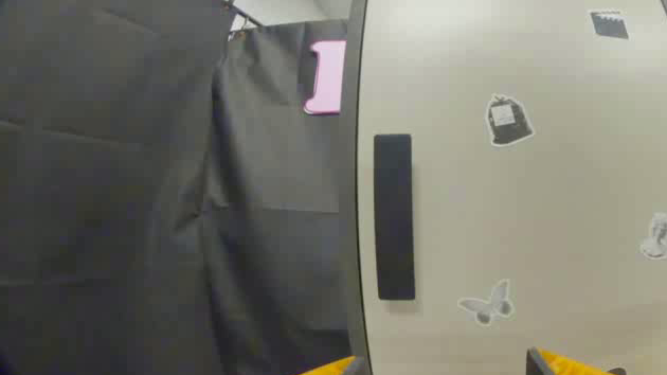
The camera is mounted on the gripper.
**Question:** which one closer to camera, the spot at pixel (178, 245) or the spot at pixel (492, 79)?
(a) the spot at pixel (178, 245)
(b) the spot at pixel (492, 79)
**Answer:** b

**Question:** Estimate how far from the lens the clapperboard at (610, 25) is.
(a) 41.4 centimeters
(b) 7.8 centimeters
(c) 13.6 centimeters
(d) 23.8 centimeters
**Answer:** d

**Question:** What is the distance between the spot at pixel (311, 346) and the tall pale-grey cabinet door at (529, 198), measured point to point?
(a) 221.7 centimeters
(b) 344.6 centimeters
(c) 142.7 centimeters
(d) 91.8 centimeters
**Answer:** d

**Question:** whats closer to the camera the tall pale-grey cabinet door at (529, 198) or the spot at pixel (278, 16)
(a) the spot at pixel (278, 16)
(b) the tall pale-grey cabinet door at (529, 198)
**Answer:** b

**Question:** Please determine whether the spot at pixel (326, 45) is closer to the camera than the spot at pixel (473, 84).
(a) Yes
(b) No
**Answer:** b

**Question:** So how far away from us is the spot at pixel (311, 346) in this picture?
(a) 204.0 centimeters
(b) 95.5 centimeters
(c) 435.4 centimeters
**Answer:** b

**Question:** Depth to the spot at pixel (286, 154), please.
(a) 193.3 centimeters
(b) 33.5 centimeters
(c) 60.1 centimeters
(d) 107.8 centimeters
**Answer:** d

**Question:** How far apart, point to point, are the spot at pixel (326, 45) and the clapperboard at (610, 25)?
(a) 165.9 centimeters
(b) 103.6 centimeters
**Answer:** b

